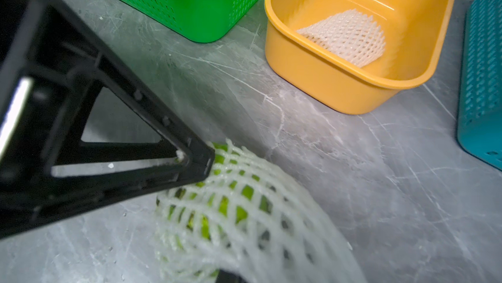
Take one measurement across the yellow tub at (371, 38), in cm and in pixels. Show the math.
Real size: about 16.5 cm
Opposite edges: (266, 38), (444, 38)
Size in the image = 444 - 266 = 178 px
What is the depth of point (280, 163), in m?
0.187
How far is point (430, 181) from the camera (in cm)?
19.1
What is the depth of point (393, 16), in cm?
29.0
